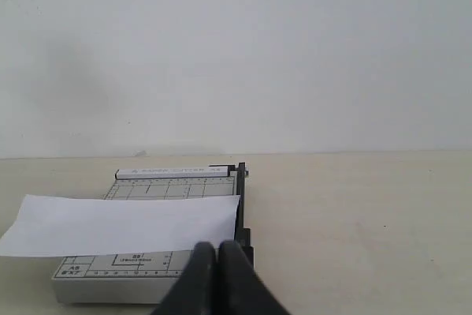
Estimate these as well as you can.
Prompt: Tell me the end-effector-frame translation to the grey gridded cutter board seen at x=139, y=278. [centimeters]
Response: Move the gripper 7.2 cm left, 15.7 cm down and 20.7 cm forward.

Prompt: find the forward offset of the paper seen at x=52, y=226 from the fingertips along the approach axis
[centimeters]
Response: Roughly 29.4 cm ahead of the tips.

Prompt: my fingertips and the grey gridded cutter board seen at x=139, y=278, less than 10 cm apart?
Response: No

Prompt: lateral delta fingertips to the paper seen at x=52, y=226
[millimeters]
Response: I'd say 186 mm left.

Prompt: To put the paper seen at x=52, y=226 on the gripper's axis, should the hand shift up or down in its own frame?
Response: For pointing at the paper seen at x=52, y=226, the required vertical shift in the gripper's frame is down.

